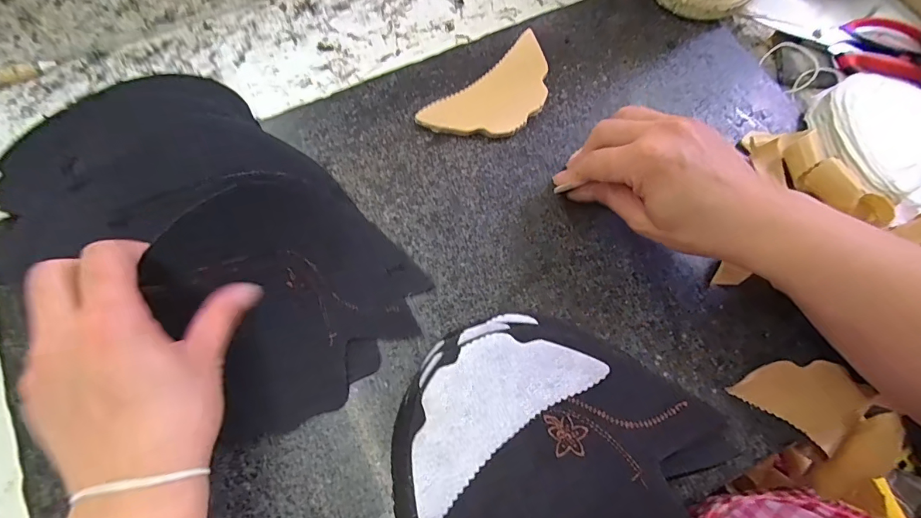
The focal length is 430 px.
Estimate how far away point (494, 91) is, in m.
0.365
